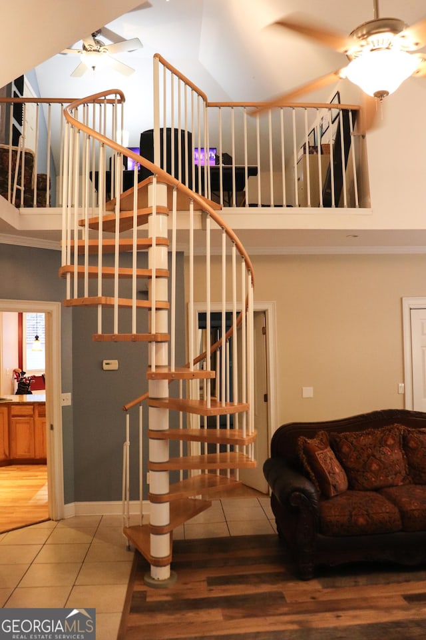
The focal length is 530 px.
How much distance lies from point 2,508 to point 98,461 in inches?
44.4

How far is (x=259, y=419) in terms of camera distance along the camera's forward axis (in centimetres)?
584

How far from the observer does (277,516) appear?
4.25m

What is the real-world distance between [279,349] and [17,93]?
4.33 metres

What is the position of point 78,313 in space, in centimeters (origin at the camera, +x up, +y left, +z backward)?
(6, 133, -526)

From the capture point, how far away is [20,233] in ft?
15.2

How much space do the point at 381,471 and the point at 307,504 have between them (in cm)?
92

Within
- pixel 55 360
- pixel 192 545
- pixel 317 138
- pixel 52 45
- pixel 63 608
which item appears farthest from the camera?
pixel 317 138

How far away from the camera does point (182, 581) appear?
12.0 ft

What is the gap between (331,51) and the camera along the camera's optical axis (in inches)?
208

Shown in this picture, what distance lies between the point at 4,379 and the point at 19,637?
5.52 m

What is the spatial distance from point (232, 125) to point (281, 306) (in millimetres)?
2036

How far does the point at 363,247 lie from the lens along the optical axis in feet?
18.5

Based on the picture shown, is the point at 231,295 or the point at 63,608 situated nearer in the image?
the point at 63,608

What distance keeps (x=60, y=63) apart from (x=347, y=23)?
370cm

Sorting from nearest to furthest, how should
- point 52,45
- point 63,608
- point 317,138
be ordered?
point 52,45, point 63,608, point 317,138

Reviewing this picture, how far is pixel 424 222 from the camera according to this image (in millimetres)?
4738

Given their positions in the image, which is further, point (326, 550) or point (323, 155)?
point (323, 155)

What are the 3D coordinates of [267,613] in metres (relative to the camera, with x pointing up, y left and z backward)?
(-1.78, -0.33, -3.23)

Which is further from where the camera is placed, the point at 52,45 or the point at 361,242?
the point at 361,242

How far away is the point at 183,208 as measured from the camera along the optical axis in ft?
13.6

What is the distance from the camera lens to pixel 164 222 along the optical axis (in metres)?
3.57

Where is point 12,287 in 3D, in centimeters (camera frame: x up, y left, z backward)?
(29, 180, -480)
